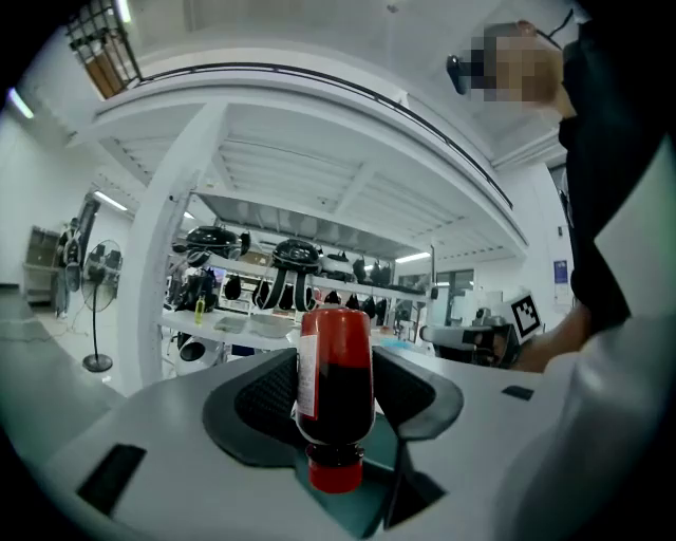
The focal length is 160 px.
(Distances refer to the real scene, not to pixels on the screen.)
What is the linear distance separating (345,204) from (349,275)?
5.357ft

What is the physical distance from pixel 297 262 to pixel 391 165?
133.6 centimetres

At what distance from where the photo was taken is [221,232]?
982 mm

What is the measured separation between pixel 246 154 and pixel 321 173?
1.020 meters

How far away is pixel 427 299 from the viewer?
1.187m

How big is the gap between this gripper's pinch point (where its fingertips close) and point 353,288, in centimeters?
90.5

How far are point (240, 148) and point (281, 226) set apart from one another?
1.352 meters

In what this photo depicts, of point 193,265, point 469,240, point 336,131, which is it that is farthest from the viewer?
point 469,240

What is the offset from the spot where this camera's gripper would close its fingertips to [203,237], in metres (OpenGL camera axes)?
(-0.881, 0.274, -0.744)

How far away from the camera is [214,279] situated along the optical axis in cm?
124.1

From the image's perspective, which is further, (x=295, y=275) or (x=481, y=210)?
(x=481, y=210)

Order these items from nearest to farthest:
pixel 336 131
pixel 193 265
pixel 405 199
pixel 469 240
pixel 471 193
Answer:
pixel 193 265, pixel 336 131, pixel 471 193, pixel 405 199, pixel 469 240

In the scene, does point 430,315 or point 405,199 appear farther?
point 405,199

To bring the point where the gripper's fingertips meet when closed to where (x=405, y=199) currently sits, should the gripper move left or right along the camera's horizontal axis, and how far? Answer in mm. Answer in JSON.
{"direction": "right", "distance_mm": 994}

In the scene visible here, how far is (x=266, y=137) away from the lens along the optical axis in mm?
1363

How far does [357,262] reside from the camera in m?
1.701

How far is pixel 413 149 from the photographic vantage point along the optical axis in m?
1.178

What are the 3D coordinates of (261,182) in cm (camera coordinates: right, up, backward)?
(-119.5, 140.9, -220.6)

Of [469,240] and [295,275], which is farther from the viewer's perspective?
[469,240]

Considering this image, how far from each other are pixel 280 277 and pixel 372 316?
121.2cm

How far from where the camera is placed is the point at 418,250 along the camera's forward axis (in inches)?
50.44

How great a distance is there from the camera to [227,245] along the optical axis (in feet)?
3.219

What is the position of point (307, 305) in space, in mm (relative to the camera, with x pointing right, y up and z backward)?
(-162, -199, -878)

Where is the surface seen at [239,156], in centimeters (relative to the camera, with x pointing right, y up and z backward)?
(-128.3, 150.4, -164.2)

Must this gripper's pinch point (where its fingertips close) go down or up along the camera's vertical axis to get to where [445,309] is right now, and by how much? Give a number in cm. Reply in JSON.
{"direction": "down", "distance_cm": 108.5}

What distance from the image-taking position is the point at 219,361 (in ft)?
3.041

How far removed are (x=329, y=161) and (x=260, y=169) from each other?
103.0 centimetres
